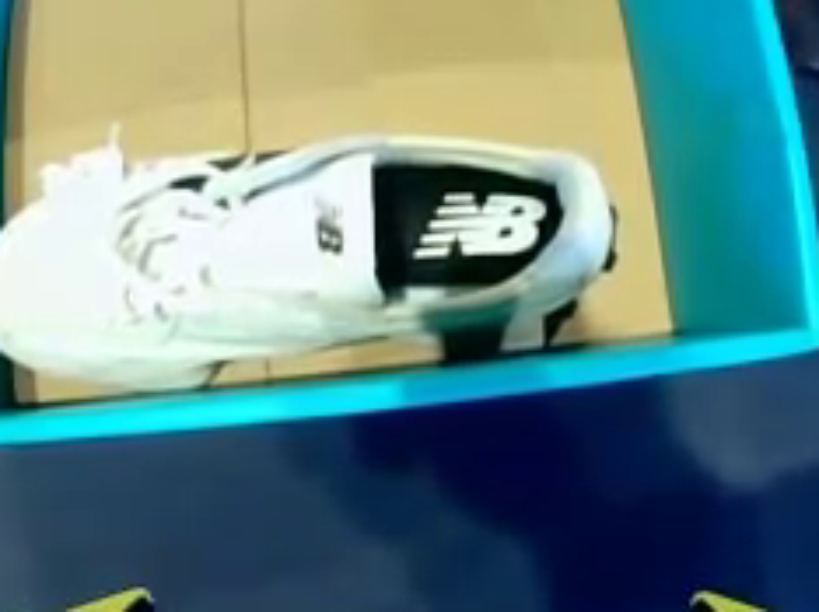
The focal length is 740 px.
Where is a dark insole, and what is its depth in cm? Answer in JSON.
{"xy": [456, 229], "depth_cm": 25.0}
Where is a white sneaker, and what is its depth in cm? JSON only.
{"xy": [152, 274], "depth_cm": 27.5}
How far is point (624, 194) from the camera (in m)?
0.373
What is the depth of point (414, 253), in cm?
25.0
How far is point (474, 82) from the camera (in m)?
0.371
